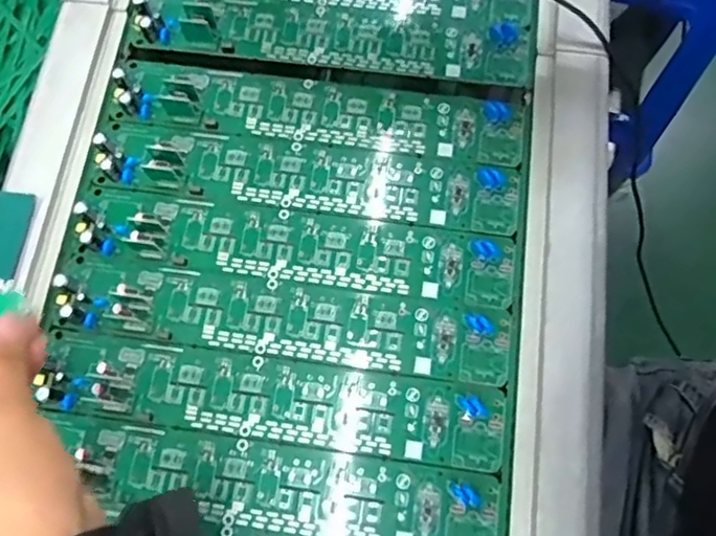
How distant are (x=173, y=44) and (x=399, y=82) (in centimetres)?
16.3

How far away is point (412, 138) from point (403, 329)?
0.130m

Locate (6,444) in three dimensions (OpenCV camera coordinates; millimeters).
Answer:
(-131, 66, 229)

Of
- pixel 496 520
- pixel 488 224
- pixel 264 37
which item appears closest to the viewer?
pixel 496 520

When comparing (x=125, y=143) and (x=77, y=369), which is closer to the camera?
(x=77, y=369)

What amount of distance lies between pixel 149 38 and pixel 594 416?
1.257ft

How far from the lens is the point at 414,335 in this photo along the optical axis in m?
0.373

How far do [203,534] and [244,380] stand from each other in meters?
0.087

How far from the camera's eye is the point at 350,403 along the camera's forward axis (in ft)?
1.189

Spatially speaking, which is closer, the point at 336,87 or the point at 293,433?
the point at 293,433

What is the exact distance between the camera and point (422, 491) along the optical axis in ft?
1.139

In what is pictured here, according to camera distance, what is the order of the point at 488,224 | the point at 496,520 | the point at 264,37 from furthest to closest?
the point at 264,37 → the point at 488,224 → the point at 496,520

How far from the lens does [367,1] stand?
0.443 meters

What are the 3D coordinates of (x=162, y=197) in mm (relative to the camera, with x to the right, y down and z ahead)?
(-127, -46, 400)

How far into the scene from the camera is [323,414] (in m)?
0.361

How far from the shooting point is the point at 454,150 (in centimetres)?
40.8

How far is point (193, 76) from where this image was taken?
427mm

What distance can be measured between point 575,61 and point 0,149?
0.451 meters

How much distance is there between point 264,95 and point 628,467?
1.277 ft

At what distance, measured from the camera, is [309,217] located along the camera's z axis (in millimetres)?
396

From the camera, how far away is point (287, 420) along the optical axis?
1.181 feet

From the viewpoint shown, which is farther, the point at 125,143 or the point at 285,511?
the point at 125,143

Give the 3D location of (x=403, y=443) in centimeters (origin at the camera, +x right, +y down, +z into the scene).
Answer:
(2.6, 10.1, 35.5)
